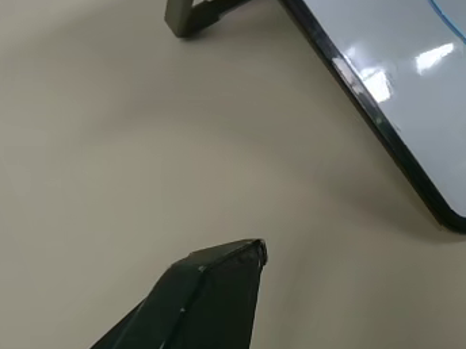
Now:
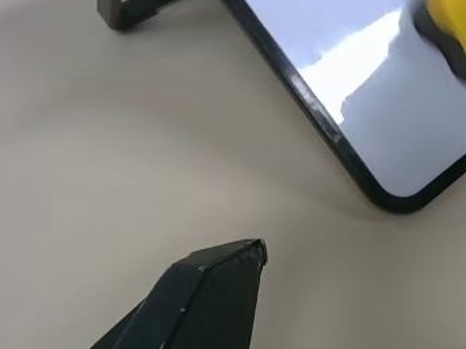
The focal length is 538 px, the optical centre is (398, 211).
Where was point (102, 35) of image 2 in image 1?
[167, 43]
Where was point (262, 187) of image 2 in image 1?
[328, 201]
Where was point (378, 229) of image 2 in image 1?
[444, 248]
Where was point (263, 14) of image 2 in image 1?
[334, 34]
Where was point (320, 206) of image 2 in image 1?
[385, 222]
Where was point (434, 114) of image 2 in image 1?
out of view
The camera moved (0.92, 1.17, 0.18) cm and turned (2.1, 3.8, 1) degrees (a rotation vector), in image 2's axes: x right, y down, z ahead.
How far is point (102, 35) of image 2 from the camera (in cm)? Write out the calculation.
In image 1: (167, 43)
Lens distortion: small
Without the rotation = (167, 43) rotated by (-2.1, -3.8, -1) degrees = (123, 64)
Parallax in y = 64 - 35 = 29 px
Pixels from centre = 64 - 211 = -147 px
Depth = (focal length × move down - pixels from centre × move ahead) / parallax = (538 × 1.17 - (-147) × 0.18) / 29 = (629.46 - (-26.46)) / 29 = 655.92 / 29 = 22.6 cm
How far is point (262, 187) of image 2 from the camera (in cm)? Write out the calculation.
In image 1: (328, 201)
Lens distortion: small
Without the rotation = (328, 201) rotated by (-2.1, -3.8, -1) degrees = (291, 222)
Parallax in y = 222 - 187 = 35 px
Pixels from centre = 222 - 211 = 11 px
Depth = (focal length × move down - pixels from centre × move ahead) / parallax = (538 × 1.17 - 11 × 0.18) / 35 = (629.46 - 1.98) / 35 = 627.48 / 35 = 17.9 cm
